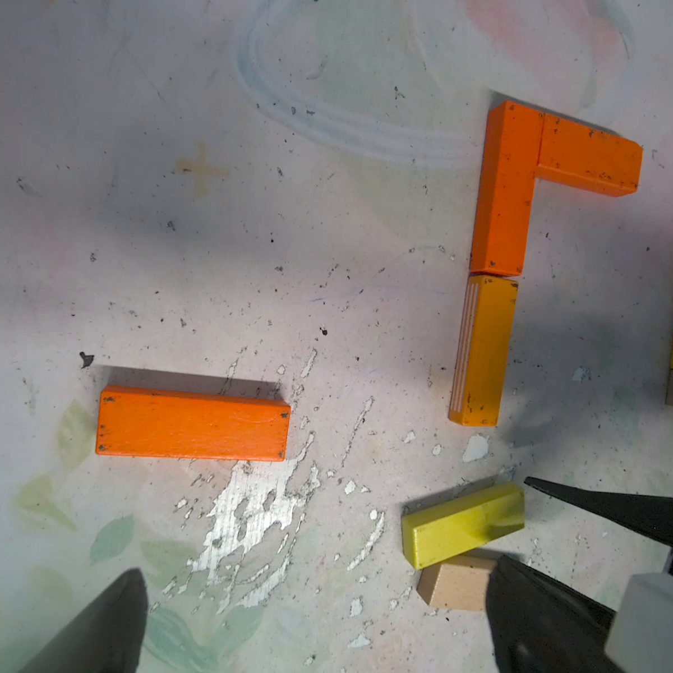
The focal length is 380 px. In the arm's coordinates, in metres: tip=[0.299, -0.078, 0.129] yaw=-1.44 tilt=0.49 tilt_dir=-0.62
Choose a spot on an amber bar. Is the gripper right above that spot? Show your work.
Amber bar: pixel (485, 349)
Going straight down, the gripper lands at: (246, 442)
Error right in the picture ≈ 0.146 m
Error up in the picture ≈ 0.039 m
Picture right, in the arm's axes = (cos(yaw), sin(yaw)) = (cos(-1.44), sin(-1.44)) = (0.130, -0.991)
Picture up, in the arm's axes = (-sin(yaw), cos(yaw)) = (0.991, 0.130)
Move = error right × picture right + error up × picture up = 0.146 × (0.130, -0.991) + 0.039 × (0.991, 0.130) = (0.058, -0.140) m
New position = tip + move = (0.299, -0.078) + (0.058, -0.140) = (0.357, -0.218) m
Distance to move = √(0.058² + (-0.140)²) = 0.152 m
Lined up (within 0.02 m)? 0.152 ≥ 0.02, so no
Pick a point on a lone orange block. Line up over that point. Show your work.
Lone orange block: pixel (193, 422)
Going straight down, the gripper lands at: (246, 442)
Error right in the picture ≈ -0.026 m
Error up in the picture ≈ 0.012 m
Picture right, in the arm's axes = (cos(yaw), sin(yaw)) = (cos(-1.44), sin(-1.44)) = (0.130, -0.991)
Picture up, in the arm's axes = (-sin(yaw), cos(yaw)) = (0.991, 0.130)
Move = error right × picture right + error up × picture up = -0.026 × (0.130, -0.991) + 0.012 × (0.991, 0.130) = (0.009, 0.027) m
New position = tip + move = (0.299, -0.078) + (0.009, 0.027) = (0.308, -0.051) m
Distance to move = √(0.009² + 0.027²) = 0.028 m
Lined up already (within 0.02 m)? 0.028 ≥ 0.02, so no
